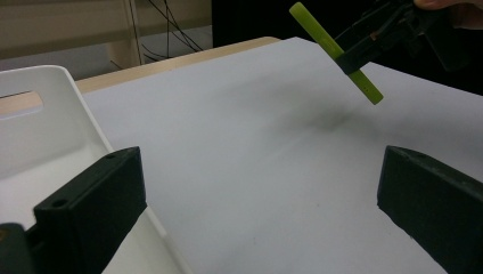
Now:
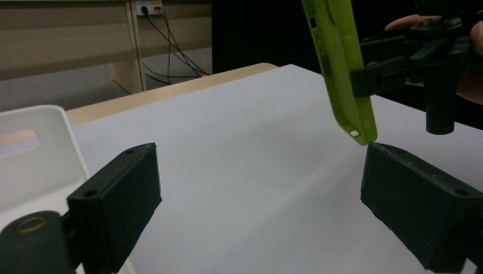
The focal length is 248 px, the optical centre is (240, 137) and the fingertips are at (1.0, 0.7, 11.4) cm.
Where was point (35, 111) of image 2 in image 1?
[38, 70]
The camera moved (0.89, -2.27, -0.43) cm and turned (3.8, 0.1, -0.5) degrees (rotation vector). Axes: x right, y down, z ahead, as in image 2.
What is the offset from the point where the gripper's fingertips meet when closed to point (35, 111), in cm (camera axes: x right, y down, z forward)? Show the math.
Same point in image 1: (38, 70)
Lens distortion: small
Without the rotation = (38, 70) rotated by (-3.8, -0.1, 0.5) degrees = (41, 86)
Disparity in y = 86 - 111 = -25 px
Pixels from centre = 86 - 137 = -51 px
Depth = (focal length * move down - pixels from centre * move ahead) / disparity = (248 * (-2.27) - (-51) * (-0.43)) / (-25) = (-562.96 - 21.93) / (-25) = -584.89 / (-25) = 23.4 cm
Right of the camera: about -19.6 cm
Down from the camera: about -2.5 cm
From the fingertips = (right, down, depth) - fingertips = (-19.6, -2.5, 23.4) - (1.0, 0.7, 11.4) = (-20.6, -3.2, 12.0) cm
Between the fingers? no
